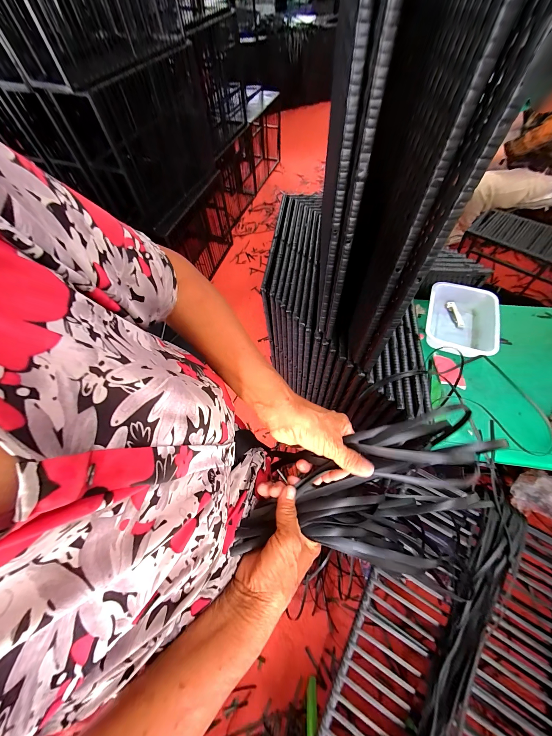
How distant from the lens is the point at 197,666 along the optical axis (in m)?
0.206

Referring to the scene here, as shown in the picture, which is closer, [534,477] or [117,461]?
[117,461]

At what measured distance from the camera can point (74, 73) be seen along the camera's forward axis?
0.808m

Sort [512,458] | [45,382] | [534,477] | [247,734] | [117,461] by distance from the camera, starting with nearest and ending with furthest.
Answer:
[45,382]
[117,461]
[512,458]
[247,734]
[534,477]

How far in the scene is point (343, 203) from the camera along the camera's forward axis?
0.441m

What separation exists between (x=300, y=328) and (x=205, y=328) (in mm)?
547

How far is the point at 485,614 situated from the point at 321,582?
532 mm

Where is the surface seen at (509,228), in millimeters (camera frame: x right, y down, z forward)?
(1049, -626, 1143)

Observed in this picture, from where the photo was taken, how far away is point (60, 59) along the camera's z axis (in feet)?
2.609

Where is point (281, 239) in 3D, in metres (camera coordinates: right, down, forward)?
(0.023, -0.511, 1.011)

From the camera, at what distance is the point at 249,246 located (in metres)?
1.988

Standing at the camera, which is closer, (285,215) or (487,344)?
(487,344)

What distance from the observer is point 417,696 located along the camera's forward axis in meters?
0.497

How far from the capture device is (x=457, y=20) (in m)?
0.267

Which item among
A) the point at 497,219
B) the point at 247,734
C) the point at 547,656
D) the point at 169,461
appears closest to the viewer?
the point at 169,461

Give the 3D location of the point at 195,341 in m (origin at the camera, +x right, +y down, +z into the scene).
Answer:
(-0.097, -0.031, 0.307)

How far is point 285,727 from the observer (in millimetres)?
768

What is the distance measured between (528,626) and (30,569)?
89.6 centimetres

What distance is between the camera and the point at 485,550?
0.577m

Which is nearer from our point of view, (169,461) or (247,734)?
(169,461)

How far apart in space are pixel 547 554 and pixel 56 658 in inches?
35.85

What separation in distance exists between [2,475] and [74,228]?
0.547 feet

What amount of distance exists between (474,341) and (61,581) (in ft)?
3.582
